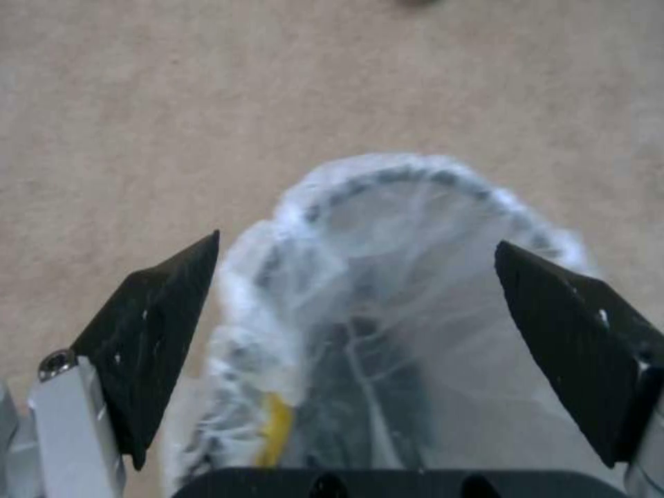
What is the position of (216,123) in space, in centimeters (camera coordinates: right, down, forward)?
(-17.1, -14.4, 50.3)

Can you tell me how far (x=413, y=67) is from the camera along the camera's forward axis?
0.581m

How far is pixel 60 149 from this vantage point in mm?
468

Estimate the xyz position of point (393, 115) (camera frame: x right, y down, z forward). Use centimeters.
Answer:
(10.3, -16.7, 55.2)

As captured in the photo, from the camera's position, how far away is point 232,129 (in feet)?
1.653

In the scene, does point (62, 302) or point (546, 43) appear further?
point (546, 43)

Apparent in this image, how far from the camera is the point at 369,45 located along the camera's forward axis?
0.585 meters

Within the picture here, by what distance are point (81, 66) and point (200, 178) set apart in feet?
0.810

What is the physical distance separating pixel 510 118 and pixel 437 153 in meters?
0.145

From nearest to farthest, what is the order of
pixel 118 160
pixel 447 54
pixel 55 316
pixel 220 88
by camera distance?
pixel 55 316 < pixel 118 160 < pixel 220 88 < pixel 447 54

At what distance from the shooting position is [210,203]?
46.2 cm

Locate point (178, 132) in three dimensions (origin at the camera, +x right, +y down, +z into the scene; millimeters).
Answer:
(-222, -131, 490)

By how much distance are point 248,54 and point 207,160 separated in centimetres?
17.0

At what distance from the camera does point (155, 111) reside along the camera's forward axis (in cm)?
49.8

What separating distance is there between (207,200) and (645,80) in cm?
79.1

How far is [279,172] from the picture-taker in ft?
1.634

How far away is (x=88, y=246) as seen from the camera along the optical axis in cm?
42.8

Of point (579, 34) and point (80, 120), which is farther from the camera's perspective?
point (579, 34)

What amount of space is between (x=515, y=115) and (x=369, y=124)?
0.842 feet

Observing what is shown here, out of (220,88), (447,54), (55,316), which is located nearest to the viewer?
(55,316)

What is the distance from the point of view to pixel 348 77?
1.851 ft

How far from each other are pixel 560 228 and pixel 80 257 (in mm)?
688
